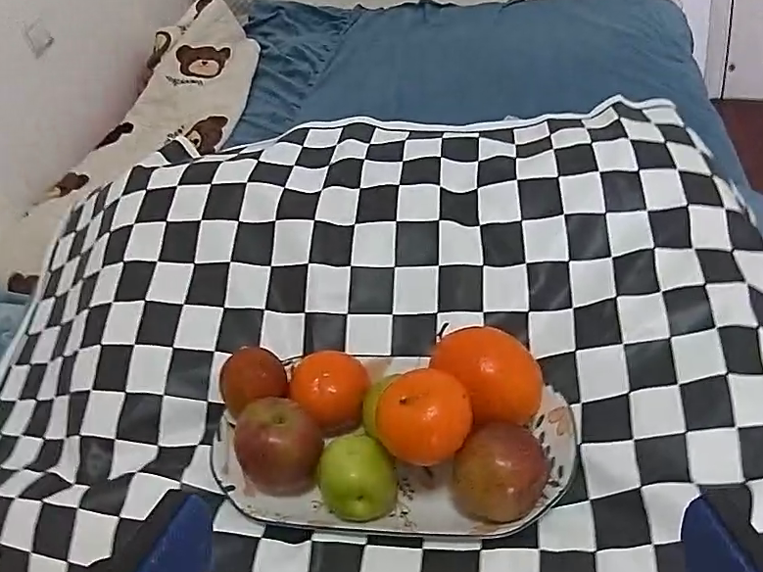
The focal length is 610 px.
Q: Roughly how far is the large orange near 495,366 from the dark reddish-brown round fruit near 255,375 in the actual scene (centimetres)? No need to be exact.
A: 18 centimetres
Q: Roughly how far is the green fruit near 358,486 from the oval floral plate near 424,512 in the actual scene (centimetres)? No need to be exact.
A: 6 centimetres
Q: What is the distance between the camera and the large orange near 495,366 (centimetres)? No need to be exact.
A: 42 centimetres
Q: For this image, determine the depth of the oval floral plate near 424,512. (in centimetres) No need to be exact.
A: 41 centimetres
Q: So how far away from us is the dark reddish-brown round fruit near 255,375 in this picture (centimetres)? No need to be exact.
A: 44 centimetres
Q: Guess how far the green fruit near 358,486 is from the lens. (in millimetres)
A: 386 millimetres
